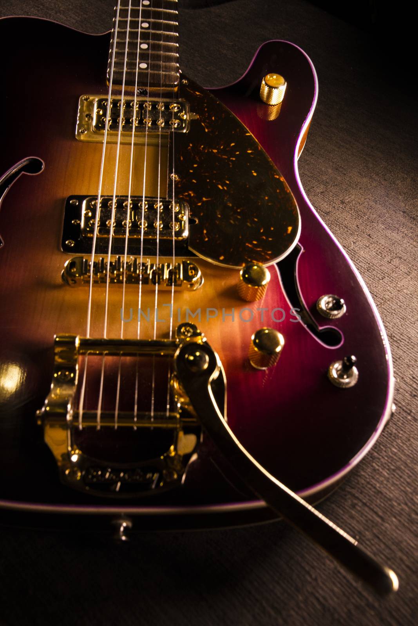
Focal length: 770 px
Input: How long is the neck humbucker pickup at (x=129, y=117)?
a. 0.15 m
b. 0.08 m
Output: b.
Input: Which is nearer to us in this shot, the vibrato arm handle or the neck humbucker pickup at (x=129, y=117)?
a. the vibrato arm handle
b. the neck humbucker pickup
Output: a.
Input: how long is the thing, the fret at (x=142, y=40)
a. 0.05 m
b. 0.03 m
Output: a.
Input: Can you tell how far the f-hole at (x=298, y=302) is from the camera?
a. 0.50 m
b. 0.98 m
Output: a.
